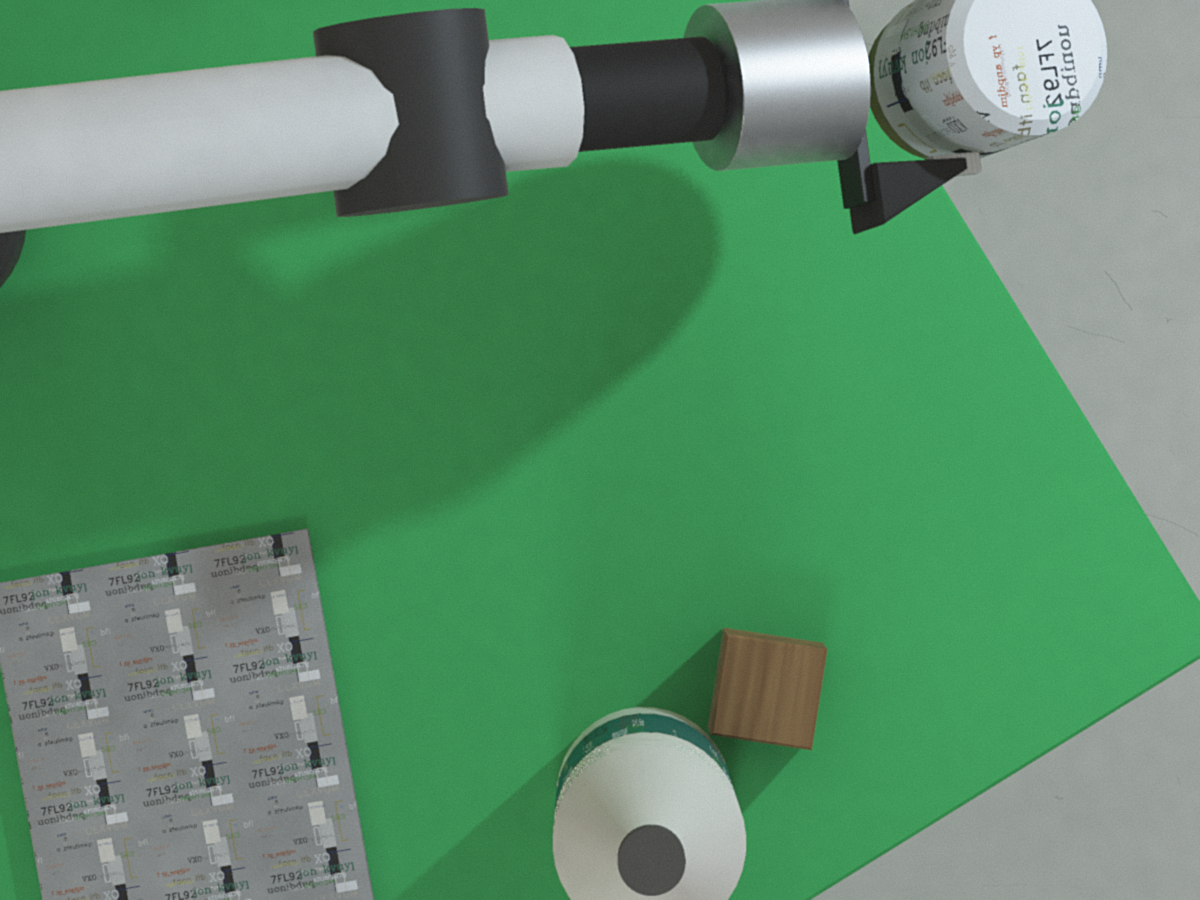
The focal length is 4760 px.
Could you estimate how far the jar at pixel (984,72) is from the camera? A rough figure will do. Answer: Maybe 2.1 m.
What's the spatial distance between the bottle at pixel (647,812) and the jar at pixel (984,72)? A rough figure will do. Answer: It's about 0.4 m.
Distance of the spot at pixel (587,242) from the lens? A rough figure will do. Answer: Depth: 2.4 m.
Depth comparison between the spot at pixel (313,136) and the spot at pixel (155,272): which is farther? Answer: Looks like the spot at pixel (155,272).
